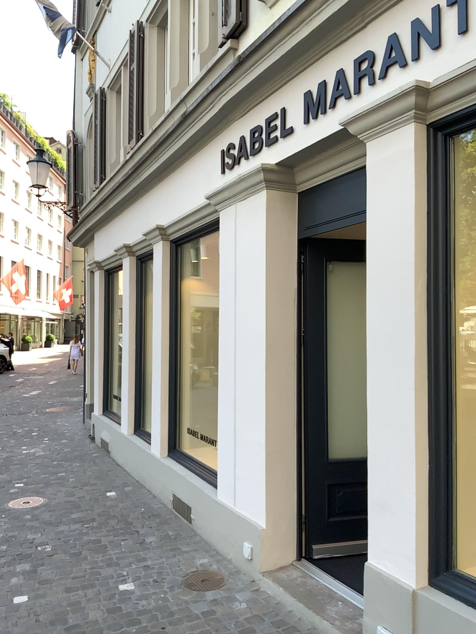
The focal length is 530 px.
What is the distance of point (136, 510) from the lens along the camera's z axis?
4.78 metres

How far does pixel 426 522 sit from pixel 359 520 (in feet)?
4.57

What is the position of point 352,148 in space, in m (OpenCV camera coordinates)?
(0.64, -0.95, 3.02)

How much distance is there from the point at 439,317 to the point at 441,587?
3.83 ft

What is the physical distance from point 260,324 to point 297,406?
617mm

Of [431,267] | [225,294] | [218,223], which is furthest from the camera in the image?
[218,223]

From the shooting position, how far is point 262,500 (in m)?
3.48

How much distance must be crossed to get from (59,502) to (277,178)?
361 cm

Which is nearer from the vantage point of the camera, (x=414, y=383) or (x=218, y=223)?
(x=414, y=383)

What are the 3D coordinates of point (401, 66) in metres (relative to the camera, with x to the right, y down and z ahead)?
(0.74, -1.13, 2.41)

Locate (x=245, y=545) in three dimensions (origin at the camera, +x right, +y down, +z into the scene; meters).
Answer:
(0.04, 1.53, 3.53)

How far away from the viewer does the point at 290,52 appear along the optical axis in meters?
3.02

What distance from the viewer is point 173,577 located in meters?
3.48

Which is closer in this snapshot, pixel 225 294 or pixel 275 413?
pixel 275 413

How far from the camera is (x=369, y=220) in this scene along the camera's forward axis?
8.43 ft

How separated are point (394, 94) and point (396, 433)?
1519mm

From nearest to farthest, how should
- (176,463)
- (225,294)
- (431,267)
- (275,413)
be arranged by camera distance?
(431,267)
(275,413)
(225,294)
(176,463)

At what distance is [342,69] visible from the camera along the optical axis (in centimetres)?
277

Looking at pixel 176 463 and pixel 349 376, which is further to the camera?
pixel 176 463

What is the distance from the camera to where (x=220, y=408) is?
375 cm

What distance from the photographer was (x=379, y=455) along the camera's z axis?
8.15ft

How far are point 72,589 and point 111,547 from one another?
64 centimetres

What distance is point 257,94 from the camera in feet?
11.4
